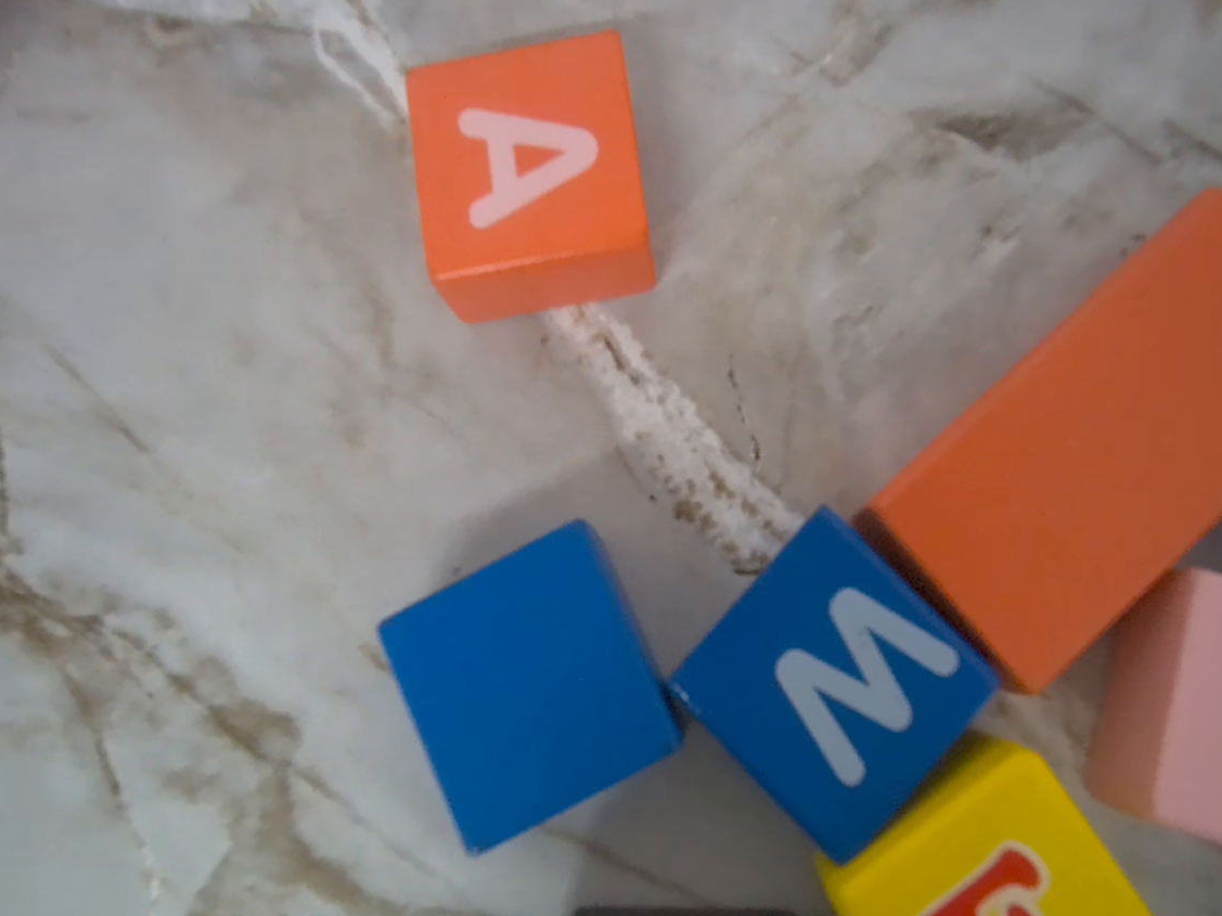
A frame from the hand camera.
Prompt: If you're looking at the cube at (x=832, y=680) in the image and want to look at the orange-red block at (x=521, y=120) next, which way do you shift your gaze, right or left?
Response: Left

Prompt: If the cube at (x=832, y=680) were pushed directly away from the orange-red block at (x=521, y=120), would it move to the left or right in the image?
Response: Right

